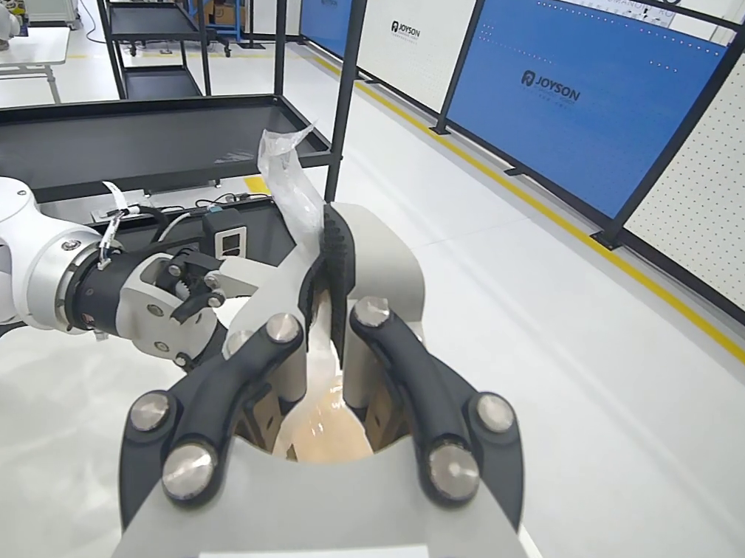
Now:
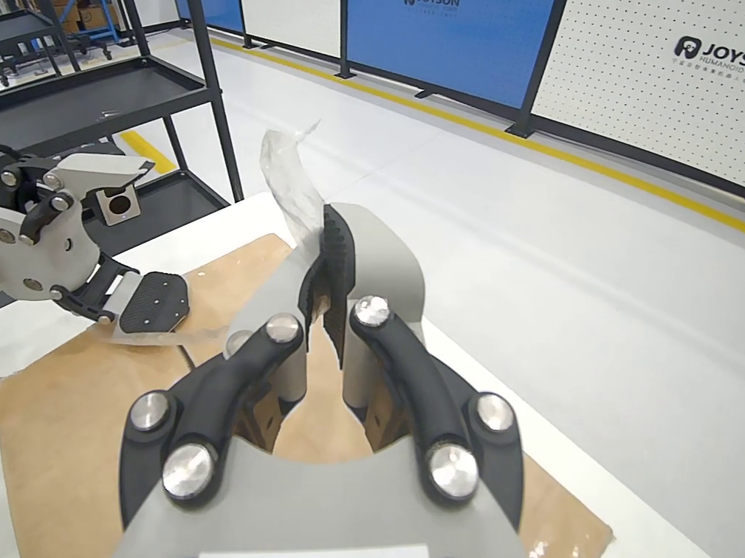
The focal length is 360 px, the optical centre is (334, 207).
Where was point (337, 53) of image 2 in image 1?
[438, 108]
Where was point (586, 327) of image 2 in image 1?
[622, 485]
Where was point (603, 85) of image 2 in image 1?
[708, 225]
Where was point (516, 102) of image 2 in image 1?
[610, 211]
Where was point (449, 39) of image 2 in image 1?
[554, 127]
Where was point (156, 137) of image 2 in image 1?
hidden
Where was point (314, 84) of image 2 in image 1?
[407, 132]
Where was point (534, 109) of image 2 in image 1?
[628, 224]
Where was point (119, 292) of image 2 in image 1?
hidden
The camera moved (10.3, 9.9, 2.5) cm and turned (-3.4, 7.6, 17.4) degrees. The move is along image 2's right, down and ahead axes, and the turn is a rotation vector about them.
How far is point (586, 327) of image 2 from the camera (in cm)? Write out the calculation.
Match in image 1: (622, 485)
Lens distortion: too large to triangulate
Depth ≈ 108.6 cm
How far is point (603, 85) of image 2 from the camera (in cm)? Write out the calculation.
Match in image 1: (708, 225)
Lens distortion: too large to triangulate
Depth ≈ 169.3 cm
